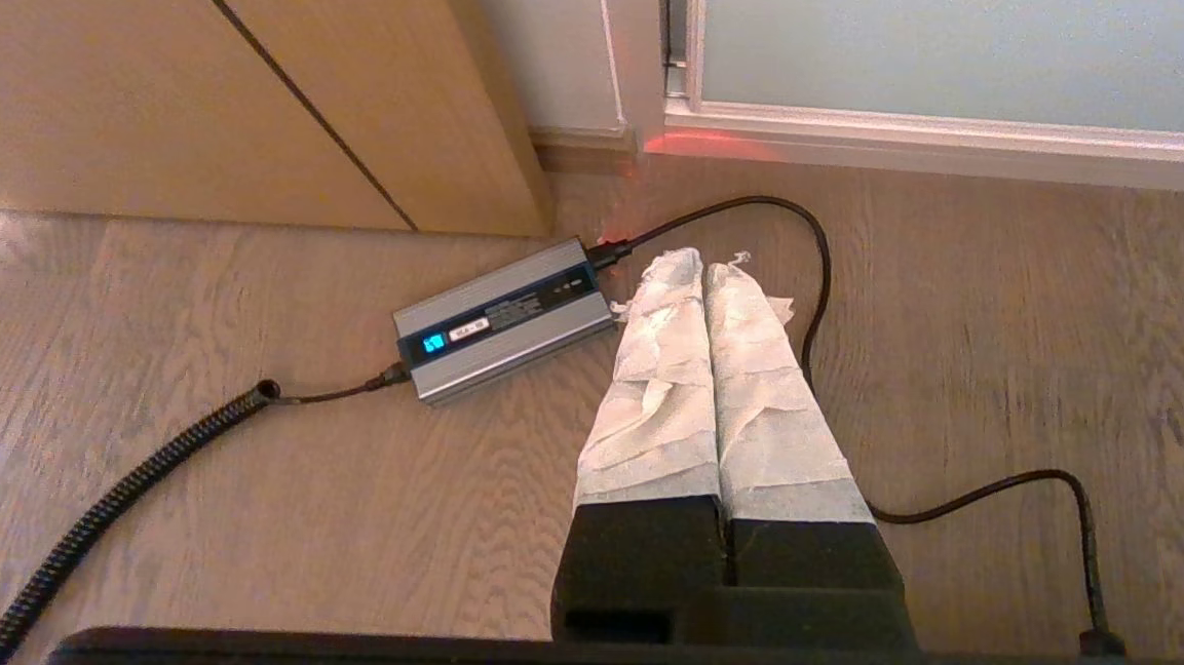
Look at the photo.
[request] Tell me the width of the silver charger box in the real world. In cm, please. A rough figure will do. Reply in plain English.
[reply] For the silver charger box, the width is 11 cm.
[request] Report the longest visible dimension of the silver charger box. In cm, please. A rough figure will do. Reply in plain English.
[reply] The length of the silver charger box is about 22 cm.
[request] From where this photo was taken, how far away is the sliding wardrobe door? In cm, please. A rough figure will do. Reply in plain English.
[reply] The sliding wardrobe door sits 60 cm from the camera.
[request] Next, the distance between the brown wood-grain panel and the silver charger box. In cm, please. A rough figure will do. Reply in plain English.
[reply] In the real scene, the brown wood-grain panel and the silver charger box are separated by 33 cm, point to point.
